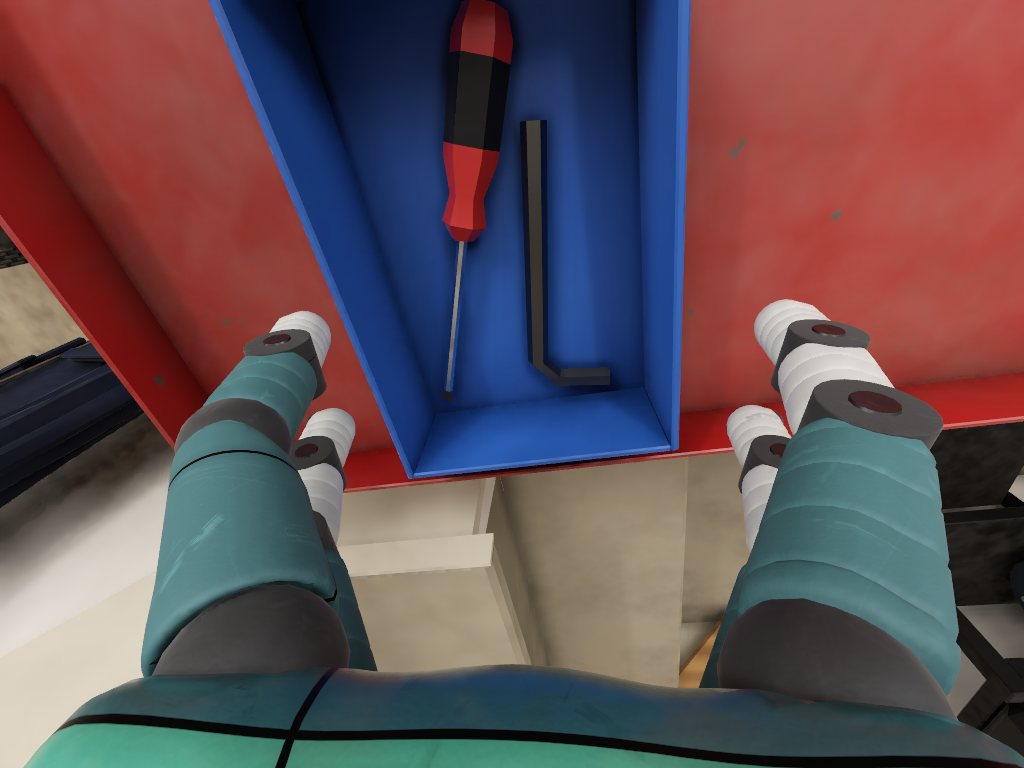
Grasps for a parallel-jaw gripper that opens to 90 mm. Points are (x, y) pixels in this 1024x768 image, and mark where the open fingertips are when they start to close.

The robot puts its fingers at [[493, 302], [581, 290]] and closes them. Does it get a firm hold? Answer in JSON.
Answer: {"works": true}

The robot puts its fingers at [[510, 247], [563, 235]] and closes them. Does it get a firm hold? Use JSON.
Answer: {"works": true}

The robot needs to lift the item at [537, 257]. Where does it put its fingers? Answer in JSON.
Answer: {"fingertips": [[503, 291], [568, 269]]}

